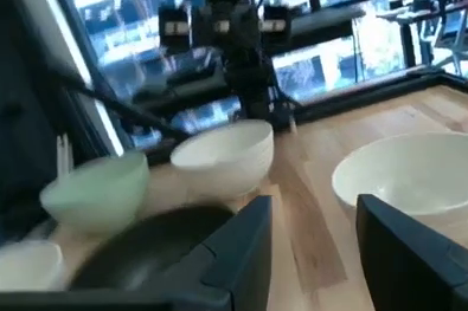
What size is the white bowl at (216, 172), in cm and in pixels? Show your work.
Actual size ≈ 12.9 cm
Edges: (181, 177), (272, 147)
Apparent size = sqrt((272 - 181)^2 + (177 - 147)^2) = 96 px
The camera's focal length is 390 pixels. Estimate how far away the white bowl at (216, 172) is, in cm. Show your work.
Depth = focal length * actual size / apparent size = 390 * 12.9 / 96 = 52.4 cm
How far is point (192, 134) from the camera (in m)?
0.773
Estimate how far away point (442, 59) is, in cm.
358.0
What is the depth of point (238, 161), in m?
0.494
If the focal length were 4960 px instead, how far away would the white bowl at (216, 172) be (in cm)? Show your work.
Depth = focal length * actual size / apparent size = 4960 * 12.9 / 96 = 666.5 cm
